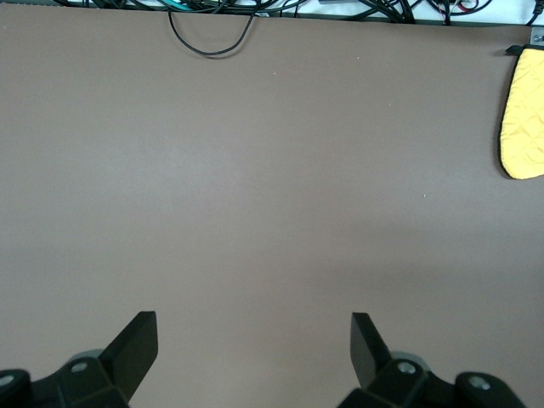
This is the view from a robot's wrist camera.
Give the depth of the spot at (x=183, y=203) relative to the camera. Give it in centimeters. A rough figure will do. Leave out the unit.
62

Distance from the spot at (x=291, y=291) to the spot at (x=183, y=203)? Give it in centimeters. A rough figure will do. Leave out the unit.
26

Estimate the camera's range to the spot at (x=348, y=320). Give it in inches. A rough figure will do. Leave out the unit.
24

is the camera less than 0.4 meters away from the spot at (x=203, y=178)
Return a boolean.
False

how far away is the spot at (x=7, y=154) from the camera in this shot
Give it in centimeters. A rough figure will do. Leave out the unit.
62

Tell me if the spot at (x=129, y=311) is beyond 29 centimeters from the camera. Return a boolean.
True

